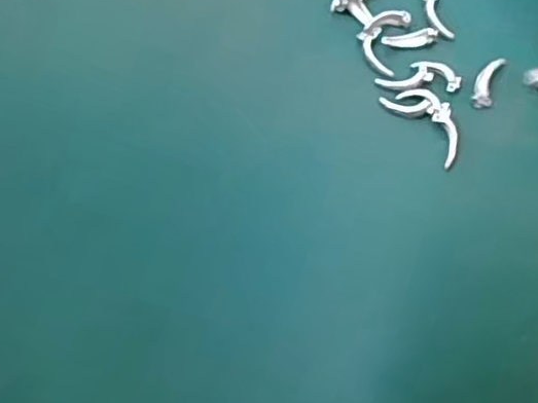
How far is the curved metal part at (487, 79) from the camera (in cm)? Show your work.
Edge pixels: (496, 58), (478, 108)
Actual size ≈ 2.0 cm
Size in the image = √((496 - 478)² + (108 - 58)²) = 53 px
Focal length ≈ 670 px
Depth = focal length × actual size / size in the image = 670 × 2.0 / 53 = 25.3 cm
